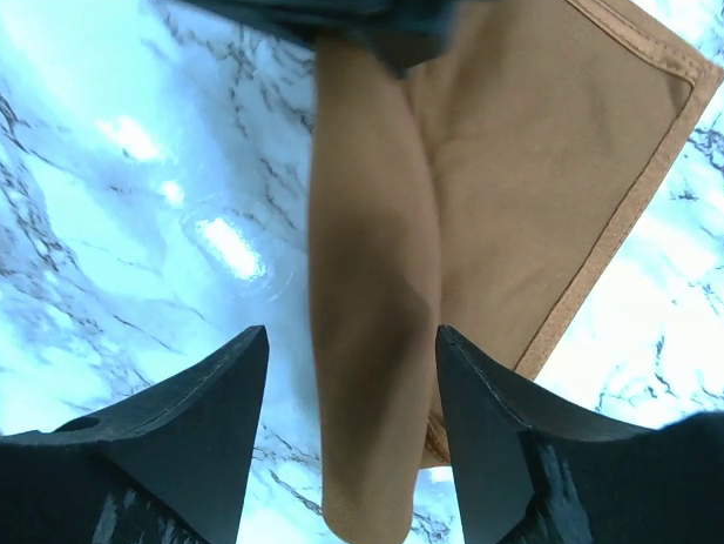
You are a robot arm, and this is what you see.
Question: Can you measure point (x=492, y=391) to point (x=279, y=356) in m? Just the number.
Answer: 0.122

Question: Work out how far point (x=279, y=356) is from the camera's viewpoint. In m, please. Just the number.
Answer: 0.195

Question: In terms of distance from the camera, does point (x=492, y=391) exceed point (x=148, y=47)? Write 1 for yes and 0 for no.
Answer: 0

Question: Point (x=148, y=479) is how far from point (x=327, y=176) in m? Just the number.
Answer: 0.115

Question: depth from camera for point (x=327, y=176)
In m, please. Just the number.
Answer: 0.162

